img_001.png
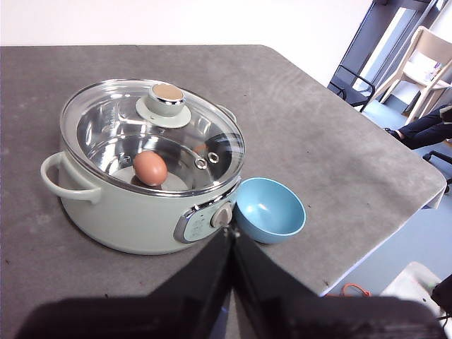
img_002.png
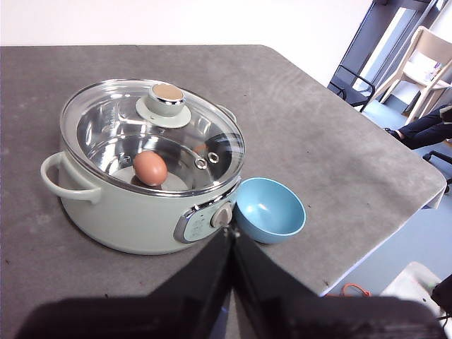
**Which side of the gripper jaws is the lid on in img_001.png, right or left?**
left

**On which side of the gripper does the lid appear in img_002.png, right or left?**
left

